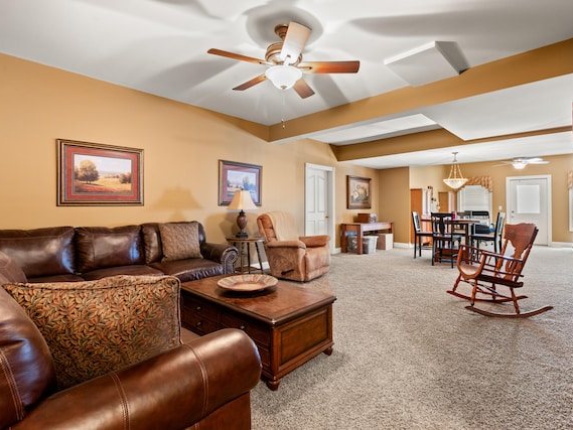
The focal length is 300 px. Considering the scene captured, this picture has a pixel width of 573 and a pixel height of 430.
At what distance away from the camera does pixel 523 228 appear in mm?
3125

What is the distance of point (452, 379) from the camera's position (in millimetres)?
1909

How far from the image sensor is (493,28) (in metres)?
2.41

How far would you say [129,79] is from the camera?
354 centimetres

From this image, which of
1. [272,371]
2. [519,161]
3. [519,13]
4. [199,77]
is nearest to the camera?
[272,371]

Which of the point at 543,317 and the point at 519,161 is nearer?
the point at 543,317

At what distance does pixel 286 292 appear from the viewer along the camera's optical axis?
93.3 inches

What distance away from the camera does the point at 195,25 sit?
8.20 ft

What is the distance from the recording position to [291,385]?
191 centimetres

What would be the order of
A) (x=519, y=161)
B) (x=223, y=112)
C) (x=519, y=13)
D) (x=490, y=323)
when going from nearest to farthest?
(x=519, y=13), (x=490, y=323), (x=223, y=112), (x=519, y=161)

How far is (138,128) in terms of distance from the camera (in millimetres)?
3906

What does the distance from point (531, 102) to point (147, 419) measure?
179 inches

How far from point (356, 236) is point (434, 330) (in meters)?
4.47

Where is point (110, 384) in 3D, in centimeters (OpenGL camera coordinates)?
(-46, -44, -80)

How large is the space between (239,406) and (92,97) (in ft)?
12.5

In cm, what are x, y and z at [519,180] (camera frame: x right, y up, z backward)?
(666, 98, -833)

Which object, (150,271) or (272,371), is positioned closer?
(272,371)

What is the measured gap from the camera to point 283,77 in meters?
2.49

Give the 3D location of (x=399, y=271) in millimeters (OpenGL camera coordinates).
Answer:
(1945, -968, -5084)

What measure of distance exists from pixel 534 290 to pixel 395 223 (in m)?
4.54

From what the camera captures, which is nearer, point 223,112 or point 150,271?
point 150,271

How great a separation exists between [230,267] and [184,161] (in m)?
1.73

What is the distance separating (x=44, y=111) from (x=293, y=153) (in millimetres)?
3792
